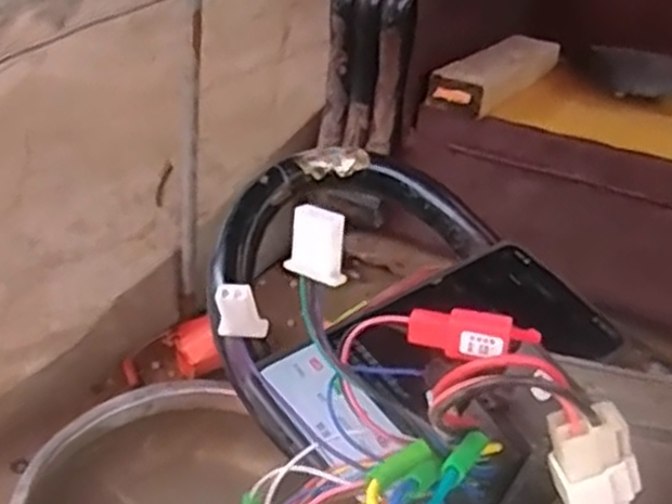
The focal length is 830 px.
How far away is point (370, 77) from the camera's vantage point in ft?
4.026

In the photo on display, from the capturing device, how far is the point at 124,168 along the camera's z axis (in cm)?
140.8

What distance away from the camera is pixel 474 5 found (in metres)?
1.335

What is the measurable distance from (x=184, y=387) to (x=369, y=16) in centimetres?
57.7

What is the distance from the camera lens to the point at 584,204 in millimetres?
1152

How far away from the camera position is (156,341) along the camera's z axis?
1.286 metres

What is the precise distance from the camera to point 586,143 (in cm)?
116.3

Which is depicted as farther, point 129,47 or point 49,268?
point 129,47

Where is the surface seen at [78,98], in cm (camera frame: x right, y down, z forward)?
(-52.8, -31.5, 169.6)

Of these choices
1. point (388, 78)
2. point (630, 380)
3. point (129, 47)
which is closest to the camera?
point (630, 380)

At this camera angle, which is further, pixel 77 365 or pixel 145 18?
pixel 145 18

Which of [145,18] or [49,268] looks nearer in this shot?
[49,268]

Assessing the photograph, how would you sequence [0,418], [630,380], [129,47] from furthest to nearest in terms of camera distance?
[129,47]
[0,418]
[630,380]

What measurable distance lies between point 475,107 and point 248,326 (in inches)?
38.20

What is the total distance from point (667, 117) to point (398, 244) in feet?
3.129

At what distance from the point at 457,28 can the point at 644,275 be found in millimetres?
481

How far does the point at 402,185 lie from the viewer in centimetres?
41.4

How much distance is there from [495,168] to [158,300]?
0.542 m

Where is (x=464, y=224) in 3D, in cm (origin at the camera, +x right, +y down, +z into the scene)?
(6.4, -1.4, 42.1)

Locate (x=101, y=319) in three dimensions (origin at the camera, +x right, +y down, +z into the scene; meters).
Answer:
(-0.338, 0.097, 1.193)

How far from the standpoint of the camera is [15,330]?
121.4cm

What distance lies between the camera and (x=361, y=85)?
4.070ft

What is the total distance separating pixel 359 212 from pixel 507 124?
84.0 centimetres
